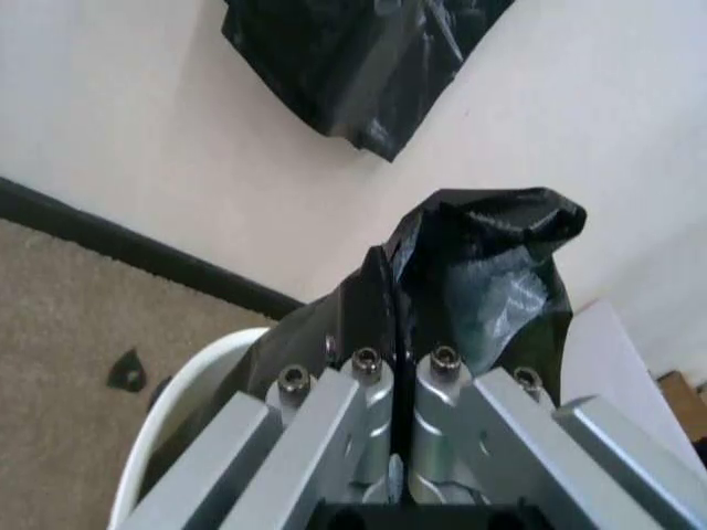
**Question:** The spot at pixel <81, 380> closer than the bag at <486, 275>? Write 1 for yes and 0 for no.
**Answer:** 0

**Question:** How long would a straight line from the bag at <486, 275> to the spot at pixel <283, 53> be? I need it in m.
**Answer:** About 0.288 m.

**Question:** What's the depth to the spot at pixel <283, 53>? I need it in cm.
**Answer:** About 33.0 cm.

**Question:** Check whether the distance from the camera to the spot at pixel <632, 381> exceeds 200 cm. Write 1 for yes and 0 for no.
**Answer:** 0

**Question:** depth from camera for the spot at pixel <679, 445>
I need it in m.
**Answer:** About 0.764 m.

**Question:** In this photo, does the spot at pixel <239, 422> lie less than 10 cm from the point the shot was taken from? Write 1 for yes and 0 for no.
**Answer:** 1

